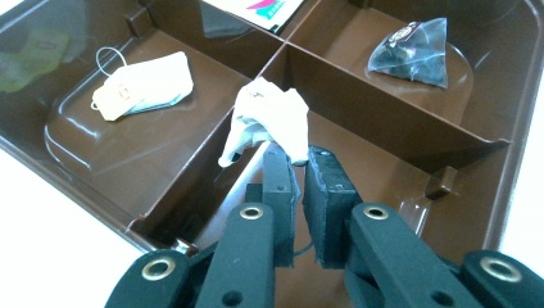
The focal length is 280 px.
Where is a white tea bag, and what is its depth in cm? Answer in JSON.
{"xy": [268, 118], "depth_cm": 9.8}
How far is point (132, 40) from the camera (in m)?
0.212
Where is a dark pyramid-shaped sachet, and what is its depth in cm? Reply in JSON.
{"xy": [413, 51], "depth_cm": 19.6}
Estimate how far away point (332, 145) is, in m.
0.187
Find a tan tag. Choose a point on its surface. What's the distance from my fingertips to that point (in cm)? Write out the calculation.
Where the fingertips would meet: pixel (295, 172), depth: about 11.4 cm
Tan tag: pixel (117, 95), depth: about 18.6 cm
Forward = object depth - fingertip depth = 18.6 - 11.4 = 7.2 cm
Right of the fingertips: about -11.4 cm
Down from the fingertips: about -4.7 cm
Straight-line distance = sqrt(forward^2 + right^2 + down^2) = sqrt(7.2^2 + (-11.4)^2 + (-4.7)^2) = 14.3 cm
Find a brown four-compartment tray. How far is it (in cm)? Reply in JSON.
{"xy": [411, 116], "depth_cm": 15.2}
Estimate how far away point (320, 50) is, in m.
0.217
